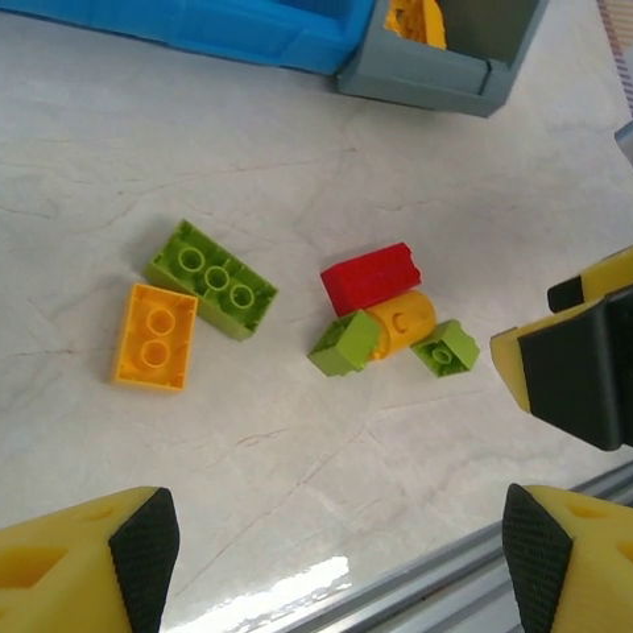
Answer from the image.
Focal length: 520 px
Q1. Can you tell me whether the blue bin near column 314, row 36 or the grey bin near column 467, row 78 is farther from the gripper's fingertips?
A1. the grey bin

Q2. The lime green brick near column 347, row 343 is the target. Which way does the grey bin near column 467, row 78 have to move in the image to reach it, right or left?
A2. left

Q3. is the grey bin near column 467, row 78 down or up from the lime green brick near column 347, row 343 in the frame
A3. up

